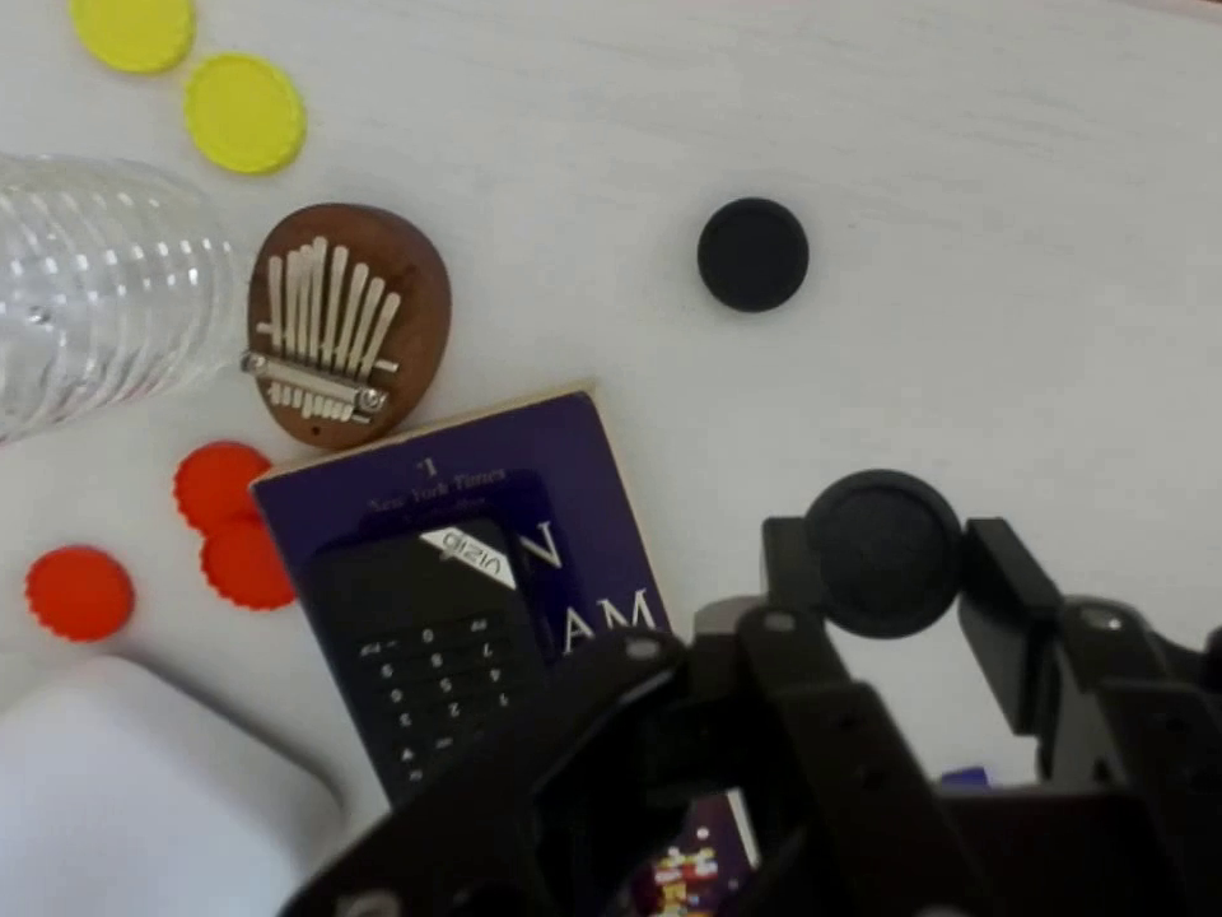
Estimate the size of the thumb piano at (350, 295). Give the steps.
Actual size ≈ 6.8 cm
Edge pixels: (341, 449), (356, 205)
Size in pixels = √((356 − 341)² + (449 − 205)²) = 244 px
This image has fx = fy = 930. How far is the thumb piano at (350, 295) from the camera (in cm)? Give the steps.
Distance from the camera = focal length × actual size / size in pixels = 930 × 6.8 / 244 = 25.9 cm
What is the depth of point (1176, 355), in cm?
27.0
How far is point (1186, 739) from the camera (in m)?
0.095
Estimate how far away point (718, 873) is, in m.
0.293
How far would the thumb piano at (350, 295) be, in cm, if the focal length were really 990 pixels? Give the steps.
Distance from the camera = focal length × actual size / size in pixels = 990 × 6.8 / 244 = 27.6 cm
